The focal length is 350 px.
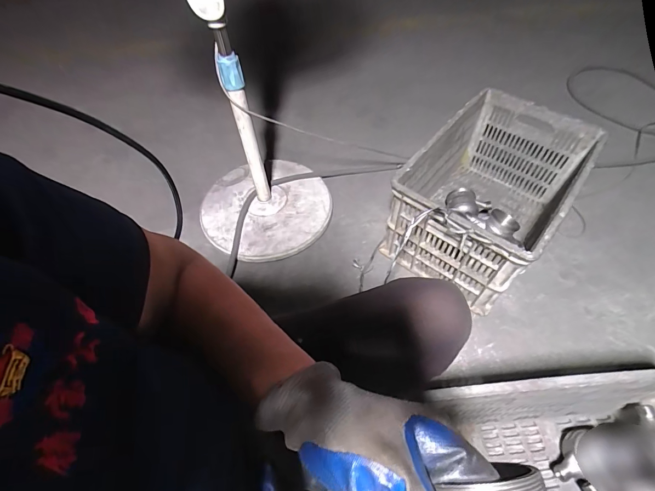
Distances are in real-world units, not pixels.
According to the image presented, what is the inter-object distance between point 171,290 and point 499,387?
459mm

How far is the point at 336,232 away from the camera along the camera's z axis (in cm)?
98.6

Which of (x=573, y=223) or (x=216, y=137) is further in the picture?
(x=216, y=137)

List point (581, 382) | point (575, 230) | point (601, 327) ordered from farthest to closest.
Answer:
point (575, 230), point (601, 327), point (581, 382)

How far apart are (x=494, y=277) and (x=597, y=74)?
3.372 ft

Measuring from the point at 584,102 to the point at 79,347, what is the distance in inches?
63.26

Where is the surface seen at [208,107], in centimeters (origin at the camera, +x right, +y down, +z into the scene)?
(-42.1, -48.7, 122.7)

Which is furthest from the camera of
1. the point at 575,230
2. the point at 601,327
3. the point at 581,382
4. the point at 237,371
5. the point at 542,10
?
the point at 542,10

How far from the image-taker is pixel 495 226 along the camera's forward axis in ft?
2.80

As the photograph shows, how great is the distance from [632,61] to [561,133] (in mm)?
722

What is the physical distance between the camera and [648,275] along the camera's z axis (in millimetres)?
876

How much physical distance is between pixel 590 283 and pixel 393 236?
50.8 centimetres

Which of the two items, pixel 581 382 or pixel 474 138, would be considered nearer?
pixel 581 382

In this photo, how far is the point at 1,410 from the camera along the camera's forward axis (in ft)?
0.40

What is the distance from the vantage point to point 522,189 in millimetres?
987

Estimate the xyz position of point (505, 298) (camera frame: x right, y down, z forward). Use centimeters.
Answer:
(43.4, 13.0, 84.6)

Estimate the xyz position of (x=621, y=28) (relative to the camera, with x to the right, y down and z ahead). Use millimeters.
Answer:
(1015, -748, 1198)

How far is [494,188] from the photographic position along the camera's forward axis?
101.9 centimetres

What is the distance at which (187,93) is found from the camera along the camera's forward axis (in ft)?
3.91

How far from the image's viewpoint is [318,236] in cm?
96.0

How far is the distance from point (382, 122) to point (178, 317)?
47.75 inches

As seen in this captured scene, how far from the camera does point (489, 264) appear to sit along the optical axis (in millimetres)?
706
